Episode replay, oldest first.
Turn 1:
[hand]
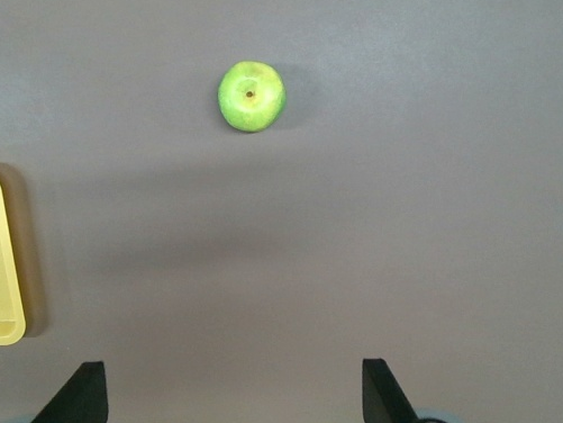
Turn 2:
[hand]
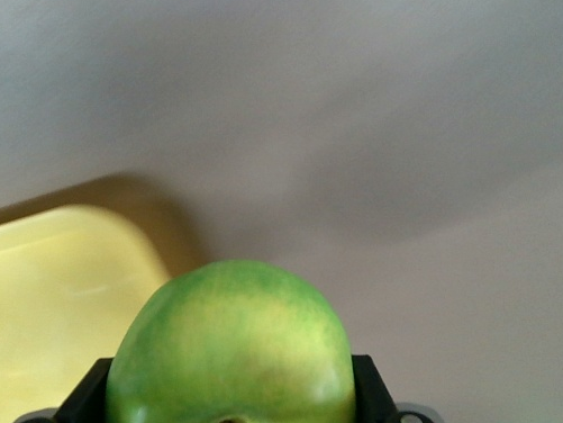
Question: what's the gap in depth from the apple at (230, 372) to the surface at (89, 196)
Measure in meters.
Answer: 0.130 metres

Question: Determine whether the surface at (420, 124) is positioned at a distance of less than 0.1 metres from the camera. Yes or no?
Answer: no

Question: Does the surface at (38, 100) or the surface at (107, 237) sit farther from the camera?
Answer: the surface at (107, 237)

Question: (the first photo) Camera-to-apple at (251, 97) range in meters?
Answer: 0.490 metres

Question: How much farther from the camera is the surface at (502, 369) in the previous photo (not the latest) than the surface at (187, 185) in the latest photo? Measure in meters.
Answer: 0.394 metres

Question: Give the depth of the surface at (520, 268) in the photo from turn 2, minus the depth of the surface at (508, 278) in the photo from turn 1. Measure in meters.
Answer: -0.329 metres

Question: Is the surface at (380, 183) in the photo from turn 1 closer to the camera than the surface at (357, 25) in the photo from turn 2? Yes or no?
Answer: no

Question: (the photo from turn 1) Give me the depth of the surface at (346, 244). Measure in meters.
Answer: 0.597 metres

